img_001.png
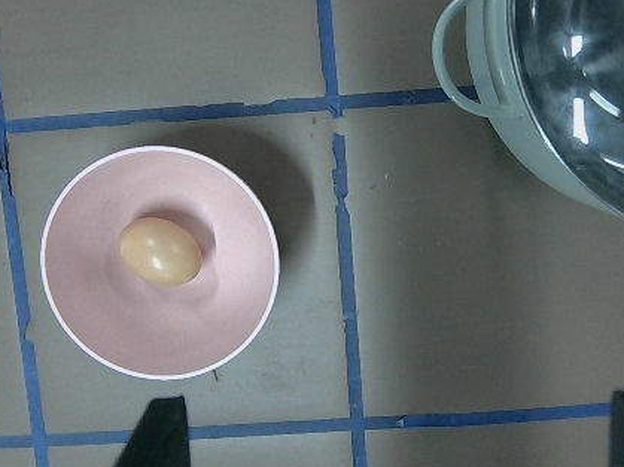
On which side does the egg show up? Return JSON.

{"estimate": "left"}

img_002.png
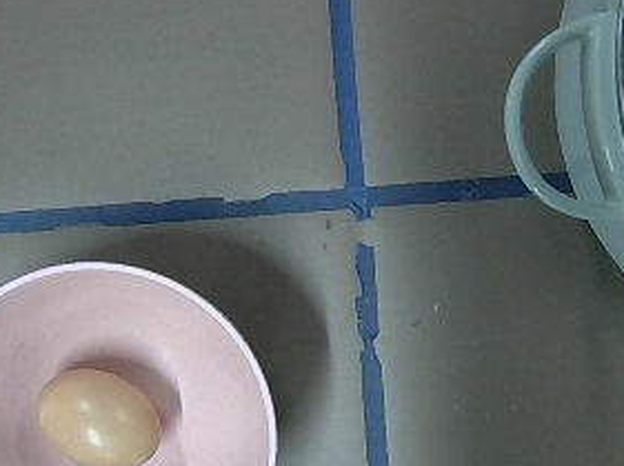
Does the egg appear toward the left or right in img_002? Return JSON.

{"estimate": "left"}

